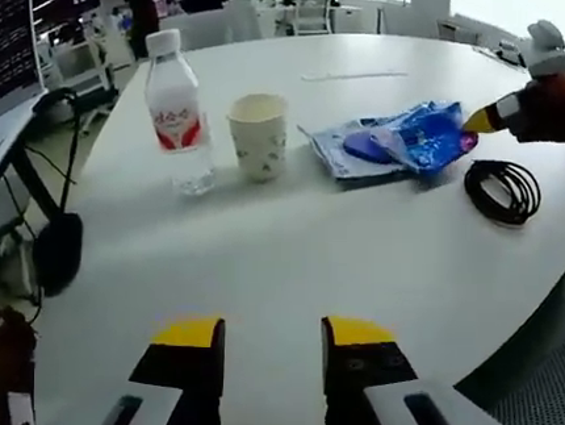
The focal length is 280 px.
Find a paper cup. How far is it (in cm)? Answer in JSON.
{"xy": [259, 136], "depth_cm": 26.4}
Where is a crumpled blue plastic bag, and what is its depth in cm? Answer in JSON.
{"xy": [397, 140], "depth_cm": 28.7}
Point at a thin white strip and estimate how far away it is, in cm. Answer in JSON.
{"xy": [356, 75], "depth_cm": 58.8}
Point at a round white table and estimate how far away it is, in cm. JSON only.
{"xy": [277, 240], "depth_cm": 24.9}
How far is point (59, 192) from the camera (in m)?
1.558
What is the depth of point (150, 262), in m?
0.236
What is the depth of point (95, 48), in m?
1.912
